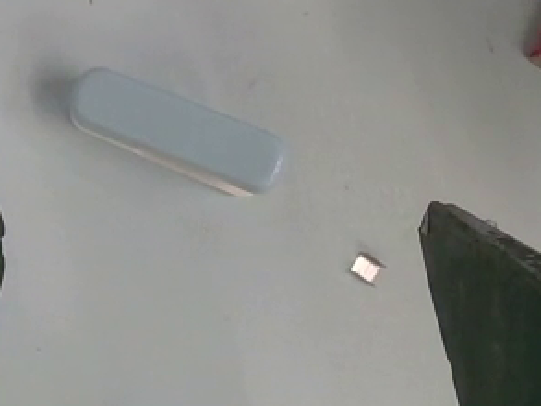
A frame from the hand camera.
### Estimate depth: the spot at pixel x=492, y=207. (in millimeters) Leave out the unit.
431

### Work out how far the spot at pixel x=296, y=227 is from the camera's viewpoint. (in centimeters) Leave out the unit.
39.3

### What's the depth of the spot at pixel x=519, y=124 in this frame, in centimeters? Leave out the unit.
43.8

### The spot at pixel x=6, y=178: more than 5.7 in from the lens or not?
Yes.

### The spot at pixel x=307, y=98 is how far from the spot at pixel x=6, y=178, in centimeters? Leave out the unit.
16.4

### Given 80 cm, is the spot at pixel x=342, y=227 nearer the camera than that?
Yes.

